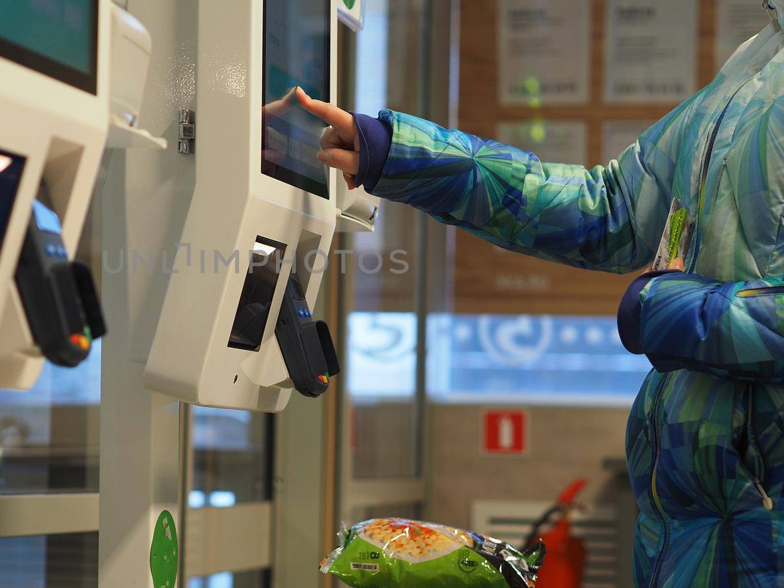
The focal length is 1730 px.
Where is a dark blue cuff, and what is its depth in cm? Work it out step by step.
Location: (635, 311)
Edges: (625, 347), (646, 272)
Span in the image = √((646 - 625)² + (347 - 272)²) = 78 px
True span ≈ 11.0 cm
Distance = focal length · true span / span in the image = 1730 · 11.0 / 78 = 244.0 cm
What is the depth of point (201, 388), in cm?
251.7
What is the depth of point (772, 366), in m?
2.355
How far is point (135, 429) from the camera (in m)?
2.748
